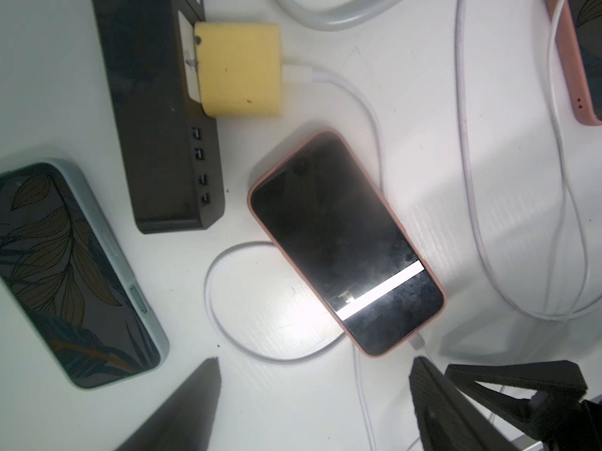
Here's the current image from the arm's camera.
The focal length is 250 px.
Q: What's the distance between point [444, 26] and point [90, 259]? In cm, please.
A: Roughly 26.1 centimetres
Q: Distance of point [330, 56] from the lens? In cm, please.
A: Roughly 15.2 centimetres
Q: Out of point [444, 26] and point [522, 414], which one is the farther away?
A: Point [522, 414]
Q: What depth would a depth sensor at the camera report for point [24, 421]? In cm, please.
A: Roughly 21.3 centimetres
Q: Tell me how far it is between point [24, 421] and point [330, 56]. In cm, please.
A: Roughly 34.4 centimetres
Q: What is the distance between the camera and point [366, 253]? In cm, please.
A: Roughly 17.1 centimetres
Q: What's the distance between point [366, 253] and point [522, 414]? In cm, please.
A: Roughly 16.5 centimetres
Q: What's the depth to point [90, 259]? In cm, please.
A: Roughly 17.0 centimetres
